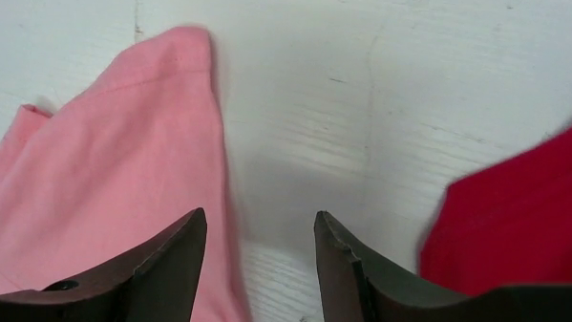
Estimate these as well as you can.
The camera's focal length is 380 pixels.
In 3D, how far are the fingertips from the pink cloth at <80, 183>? 11.5 centimetres
